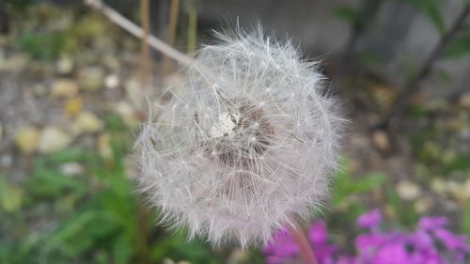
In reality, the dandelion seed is four centimetres wide.
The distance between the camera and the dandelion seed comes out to eighteen centimetres.
